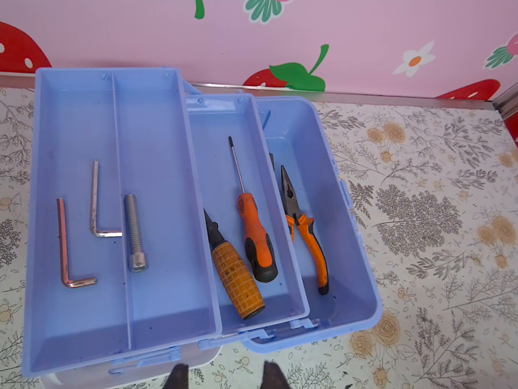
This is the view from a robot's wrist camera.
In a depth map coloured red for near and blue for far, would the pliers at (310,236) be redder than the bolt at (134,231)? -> no
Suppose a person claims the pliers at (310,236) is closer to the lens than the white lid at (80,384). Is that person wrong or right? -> wrong
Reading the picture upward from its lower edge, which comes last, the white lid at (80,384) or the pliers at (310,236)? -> the pliers
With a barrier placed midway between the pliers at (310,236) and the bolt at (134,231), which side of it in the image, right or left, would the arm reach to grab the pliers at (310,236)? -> right
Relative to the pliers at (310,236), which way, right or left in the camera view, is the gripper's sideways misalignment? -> left
